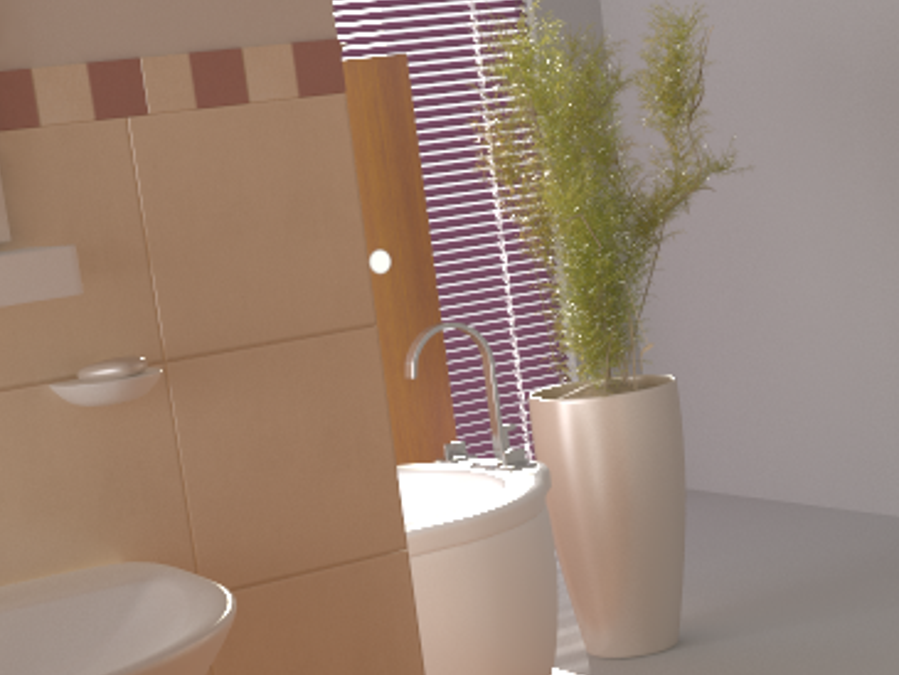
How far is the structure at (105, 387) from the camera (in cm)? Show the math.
Edges: (49, 389), (162, 376)
Actual span ≈ 12.2 cm
Span in pixels = √((162 - 49)² + (389 - 376)²) = 114 px
Focal length ≈ 2180 px
Distance from the camera = focal length · actual span / span in pixels = 2180 · 12.2 / 114 = 233.3 cm
